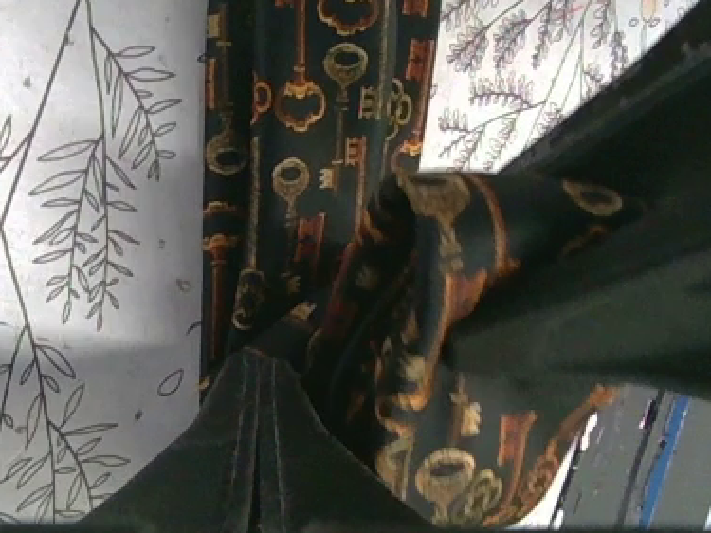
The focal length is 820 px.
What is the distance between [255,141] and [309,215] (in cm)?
1.8

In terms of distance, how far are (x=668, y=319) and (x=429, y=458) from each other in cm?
3.8

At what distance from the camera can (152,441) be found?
0.15m

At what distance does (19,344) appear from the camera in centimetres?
12.7

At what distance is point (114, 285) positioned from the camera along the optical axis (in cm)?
13.7

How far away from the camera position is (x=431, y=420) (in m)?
0.12

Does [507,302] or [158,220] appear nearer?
[507,302]

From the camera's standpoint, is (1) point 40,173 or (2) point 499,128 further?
(2) point 499,128

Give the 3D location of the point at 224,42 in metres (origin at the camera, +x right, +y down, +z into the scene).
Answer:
(-0.023, -0.039, 0.142)

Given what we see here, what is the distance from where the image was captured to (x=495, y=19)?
0.660 feet

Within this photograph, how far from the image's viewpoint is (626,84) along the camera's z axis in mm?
115

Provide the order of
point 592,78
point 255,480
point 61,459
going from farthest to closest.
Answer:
point 592,78 → point 61,459 → point 255,480

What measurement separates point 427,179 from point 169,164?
0.06 m

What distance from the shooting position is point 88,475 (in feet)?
0.46

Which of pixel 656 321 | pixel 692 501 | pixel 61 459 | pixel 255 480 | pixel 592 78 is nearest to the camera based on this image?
pixel 255 480

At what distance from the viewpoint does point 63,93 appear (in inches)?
4.93

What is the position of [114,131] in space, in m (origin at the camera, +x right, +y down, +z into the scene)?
(-0.040, -0.022, 0.133)

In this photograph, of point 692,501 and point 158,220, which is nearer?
point 158,220

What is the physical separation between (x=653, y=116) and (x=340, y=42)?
0.196 ft

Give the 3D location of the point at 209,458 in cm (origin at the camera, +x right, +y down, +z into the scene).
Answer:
(-1.7, 2.2, 9.4)

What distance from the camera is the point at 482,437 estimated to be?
0.411 ft
